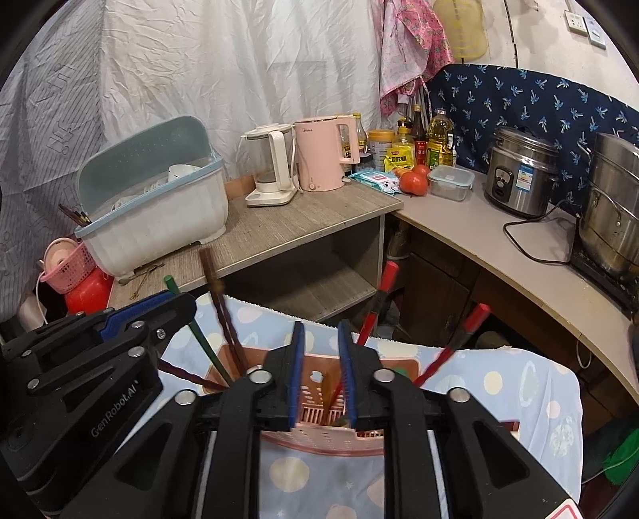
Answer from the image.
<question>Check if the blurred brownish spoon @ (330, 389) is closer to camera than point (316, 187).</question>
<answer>Yep</answer>
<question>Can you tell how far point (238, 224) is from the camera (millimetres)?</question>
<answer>About 619 millimetres from the camera.</answer>
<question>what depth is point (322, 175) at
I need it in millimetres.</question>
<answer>711 millimetres, roughly.</answer>
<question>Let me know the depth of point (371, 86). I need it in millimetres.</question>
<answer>About 796 millimetres.</answer>
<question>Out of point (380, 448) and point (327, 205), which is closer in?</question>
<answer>I'd say point (380, 448).</answer>
